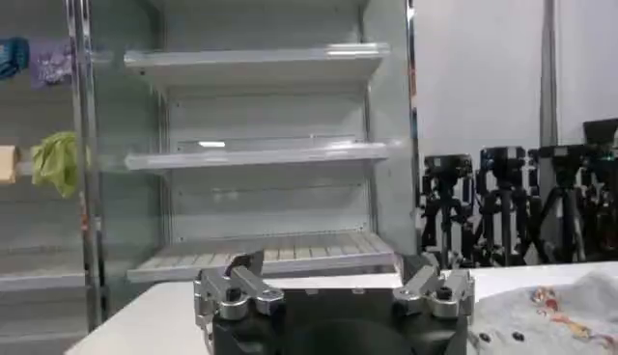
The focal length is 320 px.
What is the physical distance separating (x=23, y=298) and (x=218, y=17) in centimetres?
145.8

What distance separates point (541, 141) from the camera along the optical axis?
179.0 cm

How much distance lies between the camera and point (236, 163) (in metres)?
1.051

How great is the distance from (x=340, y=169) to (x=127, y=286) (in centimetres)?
93.0

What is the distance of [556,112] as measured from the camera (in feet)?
5.850

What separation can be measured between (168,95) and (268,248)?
812 millimetres

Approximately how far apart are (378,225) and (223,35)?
1125 mm

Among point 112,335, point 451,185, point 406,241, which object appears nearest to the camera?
point 112,335

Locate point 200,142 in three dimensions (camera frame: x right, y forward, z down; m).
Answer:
(-0.492, 1.427, -0.176)

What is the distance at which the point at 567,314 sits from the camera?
43.6 cm

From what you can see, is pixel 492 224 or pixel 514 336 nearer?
pixel 514 336

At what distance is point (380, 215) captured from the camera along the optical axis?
132.6 cm

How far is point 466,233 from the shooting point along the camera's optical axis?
1.117 m

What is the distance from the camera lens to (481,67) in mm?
1739

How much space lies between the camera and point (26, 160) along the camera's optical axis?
3.352 feet

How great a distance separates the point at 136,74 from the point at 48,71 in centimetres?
25.3

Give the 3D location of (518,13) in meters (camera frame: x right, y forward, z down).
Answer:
(1.156, 1.755, -0.932)

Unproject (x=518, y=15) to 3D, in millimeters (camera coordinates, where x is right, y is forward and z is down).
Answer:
(1156, 1755, -921)

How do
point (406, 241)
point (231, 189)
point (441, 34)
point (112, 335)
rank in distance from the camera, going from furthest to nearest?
point (441, 34) > point (231, 189) > point (406, 241) > point (112, 335)

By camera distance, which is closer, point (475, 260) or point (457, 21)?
point (475, 260)

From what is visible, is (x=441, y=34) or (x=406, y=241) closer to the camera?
(x=406, y=241)

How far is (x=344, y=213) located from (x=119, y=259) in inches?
35.11

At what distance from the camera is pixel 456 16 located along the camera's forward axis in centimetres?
171.7
